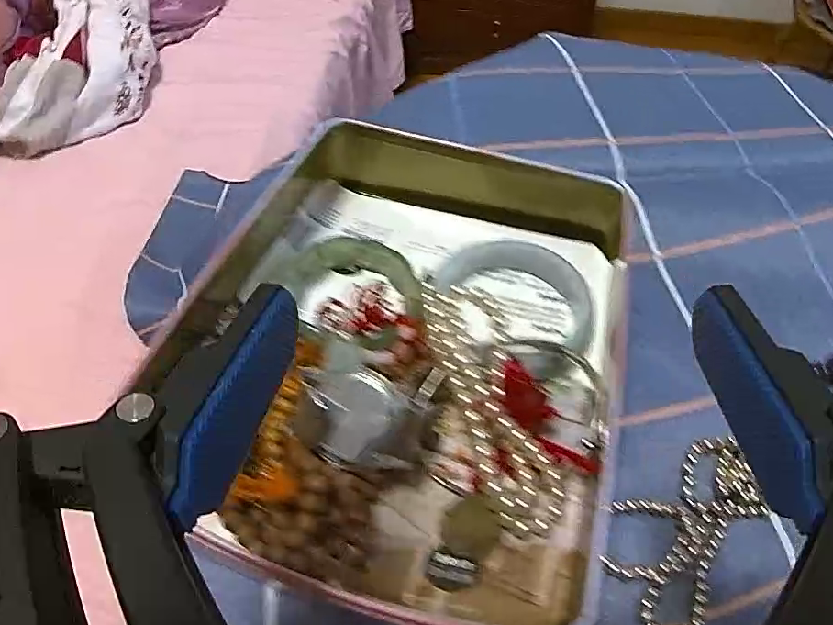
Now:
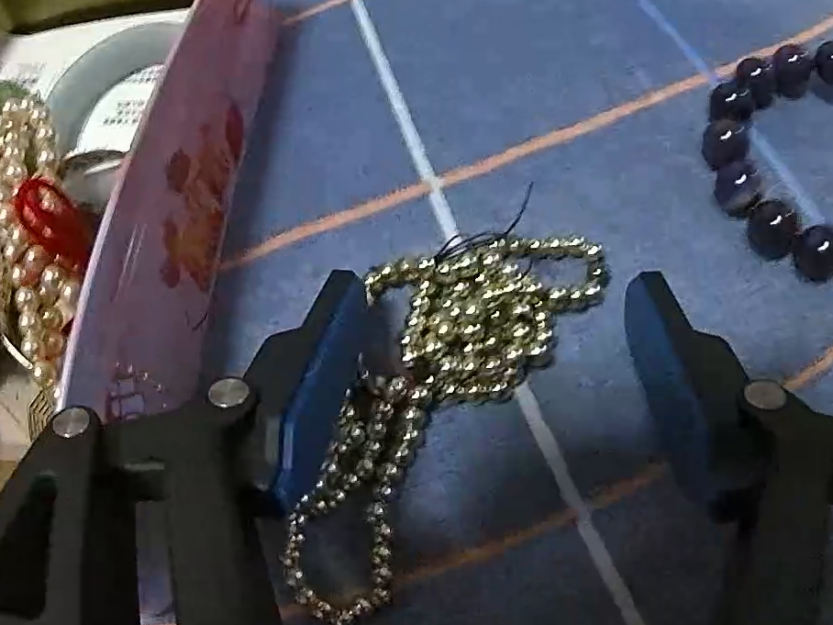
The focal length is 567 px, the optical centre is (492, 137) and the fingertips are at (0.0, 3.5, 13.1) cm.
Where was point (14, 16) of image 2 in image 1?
[350, 174]
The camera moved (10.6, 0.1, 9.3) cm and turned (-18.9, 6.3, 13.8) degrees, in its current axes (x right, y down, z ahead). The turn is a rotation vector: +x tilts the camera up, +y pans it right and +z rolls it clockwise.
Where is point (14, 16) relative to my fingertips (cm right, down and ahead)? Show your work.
Same point in image 1: (350, 174)
Lens distortion: too large to triangulate
Depth ≈ 18.1 cm
Right of the camera ≈ -21.4 cm
Down from the camera ≈ -5.4 cm
From the fingertips = (right, down, depth) - fingertips = (-21.4, -5.4, 18.1) - (0.0, 3.5, 13.1) = (-21.4, -8.9, 5.0) cm
Is that point where the fingertips would close? no
